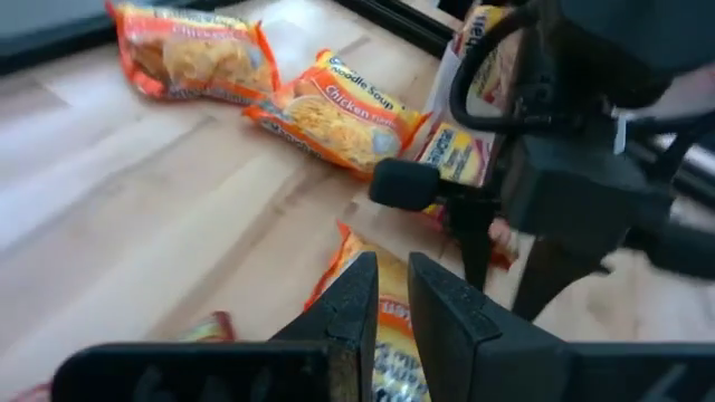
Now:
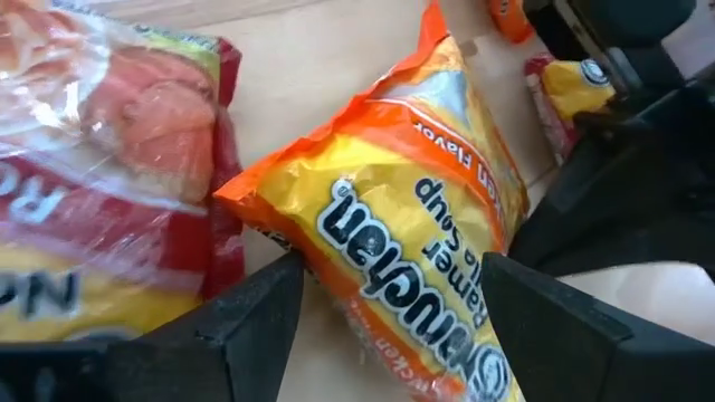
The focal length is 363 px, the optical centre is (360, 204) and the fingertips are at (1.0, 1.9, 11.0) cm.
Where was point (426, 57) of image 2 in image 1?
[339, 254]
